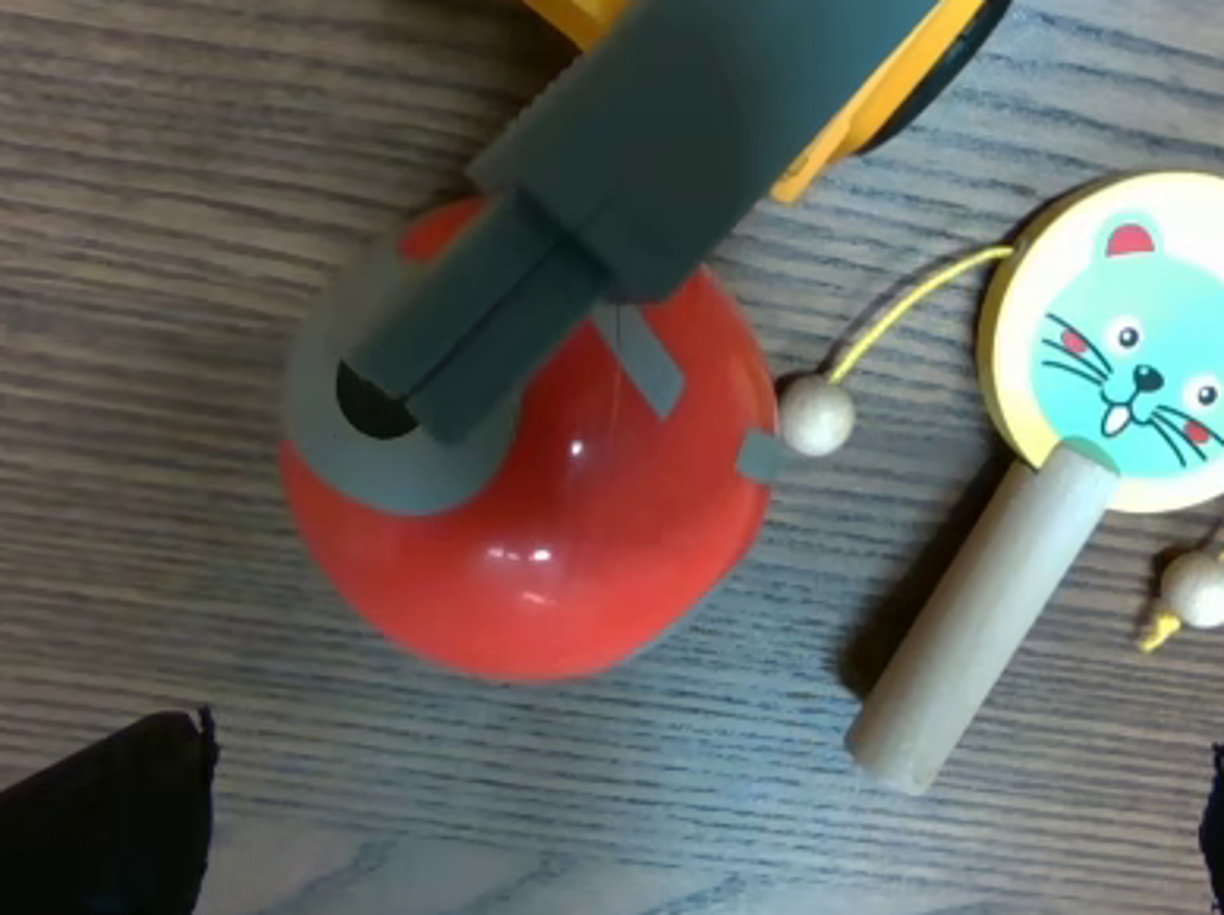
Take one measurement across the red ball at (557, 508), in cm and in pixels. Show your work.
Physical size ~ 5.0 cm
Opposite edges: (343, 595), (772, 421)
Apparent size = sqrt((772 - 343)**2 + (595 - 421)**2) = 463 px
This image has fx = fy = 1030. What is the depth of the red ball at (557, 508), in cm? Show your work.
Depth = focal length * physical size / apparent size = 1030 * 5.0 / 463 = 11.1 cm
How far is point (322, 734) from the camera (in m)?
0.171
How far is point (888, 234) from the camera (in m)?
0.151
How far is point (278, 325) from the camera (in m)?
0.152
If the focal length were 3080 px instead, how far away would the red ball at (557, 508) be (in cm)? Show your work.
Depth = focal length * physical size / apparent size = 3080 * 5.0 / 463 = 33.3 cm
